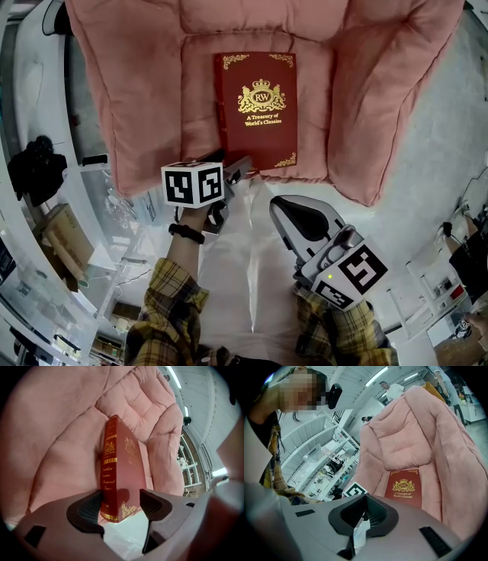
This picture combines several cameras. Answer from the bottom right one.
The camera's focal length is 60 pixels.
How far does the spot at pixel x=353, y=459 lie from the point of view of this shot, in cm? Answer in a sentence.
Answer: The distance between the lens and the spot at pixel x=353, y=459 is 123.4 cm.
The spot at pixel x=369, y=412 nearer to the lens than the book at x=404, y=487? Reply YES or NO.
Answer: NO
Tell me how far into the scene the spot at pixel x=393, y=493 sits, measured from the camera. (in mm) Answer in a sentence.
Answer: The spot at pixel x=393, y=493 is at a depth of 256 mm.
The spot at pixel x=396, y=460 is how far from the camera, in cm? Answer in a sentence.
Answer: Measured from the camera, the spot at pixel x=396, y=460 is 39.8 cm away.
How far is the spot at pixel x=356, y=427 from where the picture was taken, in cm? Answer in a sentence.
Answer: The z-distance from the camera to the spot at pixel x=356, y=427 is 436.3 cm.
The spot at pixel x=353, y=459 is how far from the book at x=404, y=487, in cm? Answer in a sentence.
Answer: The vector from the book at x=404, y=487 to the spot at pixel x=353, y=459 has a length of 111.8 cm.
